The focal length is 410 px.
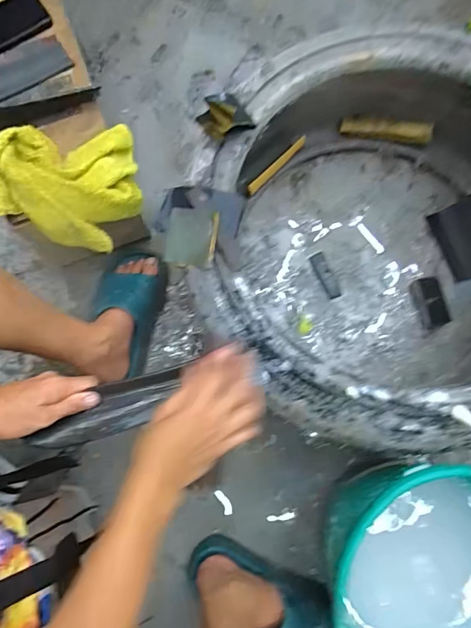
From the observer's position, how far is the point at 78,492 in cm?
68.0

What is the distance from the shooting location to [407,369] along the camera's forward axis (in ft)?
2.260

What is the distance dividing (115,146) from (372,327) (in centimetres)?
50.4

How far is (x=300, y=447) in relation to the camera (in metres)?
0.665

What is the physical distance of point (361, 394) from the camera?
473 millimetres

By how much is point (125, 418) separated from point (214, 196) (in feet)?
0.962

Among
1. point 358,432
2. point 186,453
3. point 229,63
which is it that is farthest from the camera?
point 229,63

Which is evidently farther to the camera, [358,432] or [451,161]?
[451,161]

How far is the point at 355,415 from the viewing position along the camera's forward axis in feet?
1.531

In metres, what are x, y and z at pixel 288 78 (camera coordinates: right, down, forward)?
(0.073, -0.327, 0.568)

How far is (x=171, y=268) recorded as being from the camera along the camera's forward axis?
2.454 feet

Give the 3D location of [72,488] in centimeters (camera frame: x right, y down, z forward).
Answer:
(-27.0, 28.8, 67.7)

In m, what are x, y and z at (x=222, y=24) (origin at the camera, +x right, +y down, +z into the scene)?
(-0.027, -0.605, 0.854)

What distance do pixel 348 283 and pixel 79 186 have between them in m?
0.463

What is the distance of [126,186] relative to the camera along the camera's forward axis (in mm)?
571

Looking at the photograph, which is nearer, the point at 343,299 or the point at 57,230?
the point at 57,230

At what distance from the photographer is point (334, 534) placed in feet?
1.687

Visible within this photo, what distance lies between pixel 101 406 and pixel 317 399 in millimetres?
243

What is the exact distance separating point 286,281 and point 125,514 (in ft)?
1.581

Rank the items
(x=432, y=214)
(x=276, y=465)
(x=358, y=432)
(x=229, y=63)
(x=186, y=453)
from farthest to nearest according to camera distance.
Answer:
(x=229, y=63) > (x=432, y=214) > (x=276, y=465) > (x=358, y=432) > (x=186, y=453)

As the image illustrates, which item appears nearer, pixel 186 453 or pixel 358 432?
pixel 186 453

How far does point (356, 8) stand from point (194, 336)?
761mm

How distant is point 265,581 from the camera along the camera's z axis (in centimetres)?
59.0
